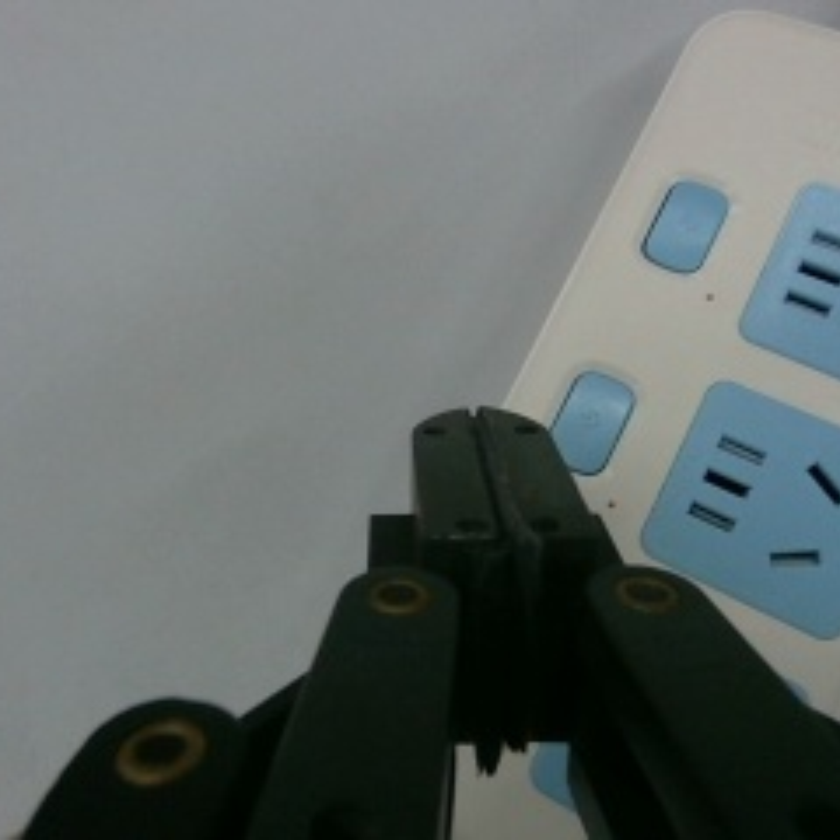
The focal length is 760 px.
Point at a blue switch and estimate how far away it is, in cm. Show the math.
Pixel: (589, 421)
Edge pixels: (560, 407), (619, 437)
Span in pixels = √((619 - 560)² + (437 - 407)²) = 66 px
Physical span ≈ 1.2 cm
Distance from the camera = focal length × physical span / span in pixels = 760 × 1.2 / 66 = 13.8 cm
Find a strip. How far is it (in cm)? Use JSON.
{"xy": [796, 334], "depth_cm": 13.4}
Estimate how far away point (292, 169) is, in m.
0.20
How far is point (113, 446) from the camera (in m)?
0.19
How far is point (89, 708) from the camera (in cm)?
17.2
